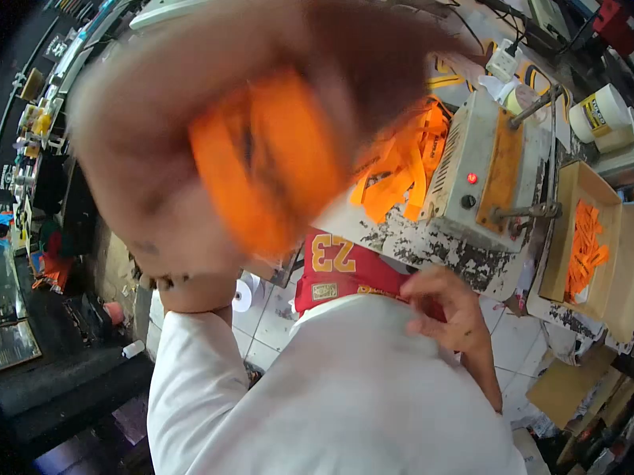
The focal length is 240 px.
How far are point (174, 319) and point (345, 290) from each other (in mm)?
377

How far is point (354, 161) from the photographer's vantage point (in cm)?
35.8

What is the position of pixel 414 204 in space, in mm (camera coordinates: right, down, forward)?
(147, -50, 347)

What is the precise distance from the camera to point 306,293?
21.59 inches

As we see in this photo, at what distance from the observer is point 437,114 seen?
0.29 meters

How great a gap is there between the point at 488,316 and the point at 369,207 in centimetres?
123.8

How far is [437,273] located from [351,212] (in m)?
0.16

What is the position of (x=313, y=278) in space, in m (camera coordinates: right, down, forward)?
(-0.007, 0.093, 0.552)

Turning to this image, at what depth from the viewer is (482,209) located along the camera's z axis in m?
0.21

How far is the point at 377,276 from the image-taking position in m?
0.52

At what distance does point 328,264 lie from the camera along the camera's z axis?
1.794ft

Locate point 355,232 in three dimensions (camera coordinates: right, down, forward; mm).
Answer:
(58, -8, 364)

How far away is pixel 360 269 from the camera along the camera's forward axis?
21.05 inches

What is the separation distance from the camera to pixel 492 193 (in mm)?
211

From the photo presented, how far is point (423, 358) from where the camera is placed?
0.25 m
